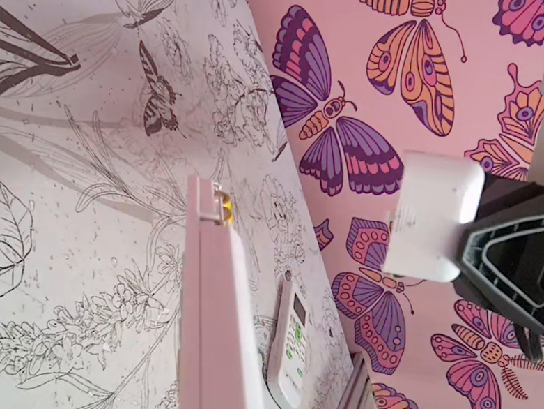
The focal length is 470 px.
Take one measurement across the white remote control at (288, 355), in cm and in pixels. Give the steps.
True size: about 13.8 cm
Edge pixels: (281, 405), (298, 292)
Size in pixels = sqrt((298 - 281)^2 + (405 - 292)^2) = 114 px
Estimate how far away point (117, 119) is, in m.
0.376
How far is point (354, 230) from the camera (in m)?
0.805
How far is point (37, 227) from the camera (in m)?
0.282
